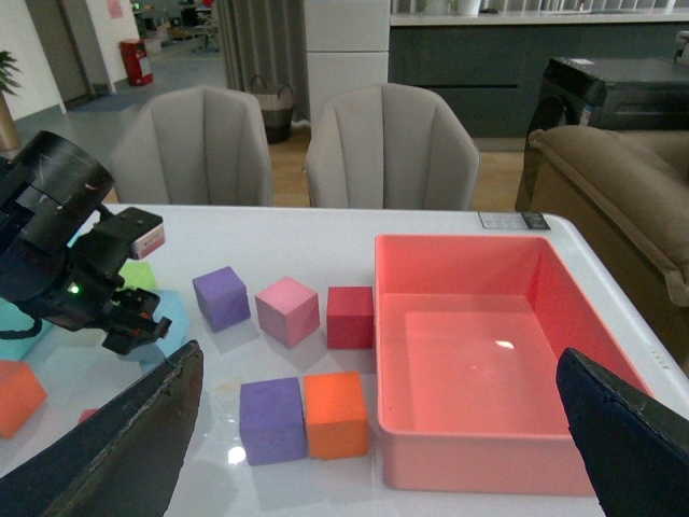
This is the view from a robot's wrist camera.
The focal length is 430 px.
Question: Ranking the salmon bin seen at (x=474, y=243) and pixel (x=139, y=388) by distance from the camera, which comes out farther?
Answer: salmon bin seen at (x=474, y=243)

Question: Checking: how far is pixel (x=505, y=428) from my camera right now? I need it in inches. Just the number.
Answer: 18.5

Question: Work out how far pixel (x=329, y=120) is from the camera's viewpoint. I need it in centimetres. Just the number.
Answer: 115.3

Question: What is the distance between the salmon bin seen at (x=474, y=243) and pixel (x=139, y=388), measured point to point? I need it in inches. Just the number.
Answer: 23.2

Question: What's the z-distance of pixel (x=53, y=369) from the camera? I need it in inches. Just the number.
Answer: 21.8

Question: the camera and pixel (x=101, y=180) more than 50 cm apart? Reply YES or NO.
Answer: NO.

